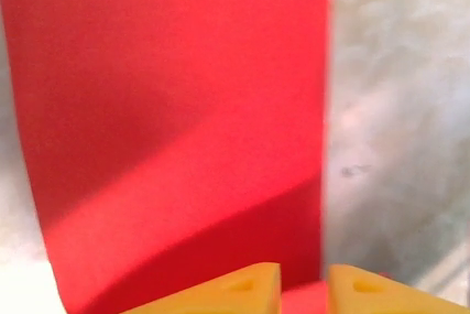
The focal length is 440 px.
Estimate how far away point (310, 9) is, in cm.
14.0
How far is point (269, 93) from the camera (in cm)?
13.7
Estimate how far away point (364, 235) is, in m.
0.197
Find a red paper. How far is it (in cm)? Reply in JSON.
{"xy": [165, 18], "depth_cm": 11.1}
